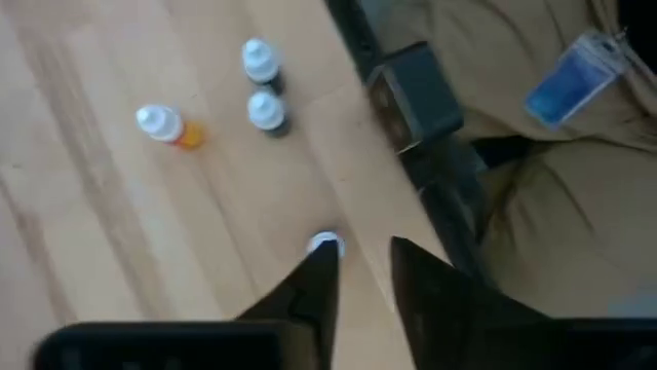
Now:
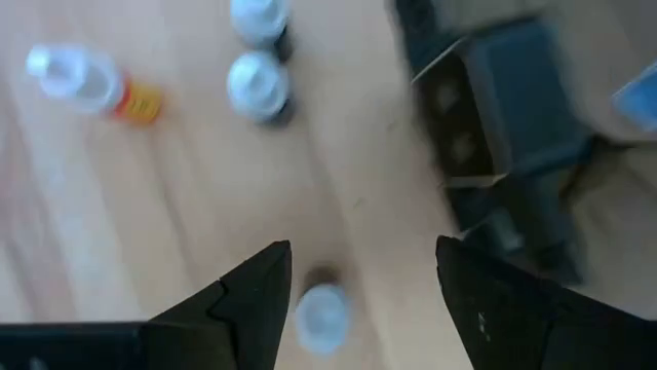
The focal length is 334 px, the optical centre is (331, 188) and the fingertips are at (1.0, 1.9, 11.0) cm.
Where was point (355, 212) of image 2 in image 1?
[342, 185]
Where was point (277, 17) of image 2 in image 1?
[274, 66]
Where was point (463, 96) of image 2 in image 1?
[389, 97]
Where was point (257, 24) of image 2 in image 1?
[262, 71]
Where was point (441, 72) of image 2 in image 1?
[379, 84]
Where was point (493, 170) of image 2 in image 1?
[413, 139]
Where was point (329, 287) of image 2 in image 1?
[330, 233]
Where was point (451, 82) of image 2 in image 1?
[384, 90]
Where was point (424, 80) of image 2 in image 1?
[371, 91]
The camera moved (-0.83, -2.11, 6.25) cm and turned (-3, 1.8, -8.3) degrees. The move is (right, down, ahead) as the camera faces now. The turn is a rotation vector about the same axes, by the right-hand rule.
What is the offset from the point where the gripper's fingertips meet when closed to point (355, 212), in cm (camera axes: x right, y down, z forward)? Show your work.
In image 1: (342, 185)
Lens distortion: small
With the camera's turn undone = (342, 185) rotated by (3, -1.8, 8.3) degrees = (333, 168)
Parallax in y = 168 - 212 = -44 px
Pixels from centre = 168 - 188 = -20 px
Depth = (focal length * move down - pixels from centre * move ahead) / parallax = (334 * (-2.11) - (-20) * 6.25) / (-44) = (-704.74 - (-125)) / (-44) = -579.74 / (-44) = 13.2 cm
Right of the camera = (x - centre x) * depth / focal length = (355 - 331) * 13.2 / 334 = 0.9 cm
Down from the camera = (y - centre y) * depth / focal length = (212 - 188) * 13.2 / 334 = 0.9 cm
From the fingertips = (right, down, depth) - fingertips = (0.9, 0.9, 13.2) - (1.0, 1.9, 11.0) = (-0.1, -1.0, 2.2) cm
If I closed now, would that point be between the fingertips? no
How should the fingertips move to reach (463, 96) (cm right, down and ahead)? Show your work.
In image 1: (389, 97)
Lens distortion: small
With the camera's turn undone = (389, 97) rotated by (3, -1.8, 8.3) degrees = (393, 87)
Parallax in x = 393 - 463 = -70 px
Pixels from centre = 393 - 331 = 62 px
Depth = (focal length * move right - pixels from centre * move ahead) / parallax = (334 * (-0.83) - 62 * 6.25) / (-70) = (-277.22 - 387.5) / (-70) = -664.72 / (-70) = 9.5 cm
Right of the camera = (x - centre x) * depth / focal length = (463 - 331) * 9.5 / 334 = 3.8 cm
Down from the camera = (y - centre y) * depth / focal length = (96 - 188) * 9.5 / 334 = -2.6 cm
From the fingertips = (right, down, depth) - fingertips = (3.8, -2.6, 9.5) - (1.0, 1.9, 11.0) = (2.8, -4.5, -1.5) cm
If I closed now, would that point be between the fingertips? no
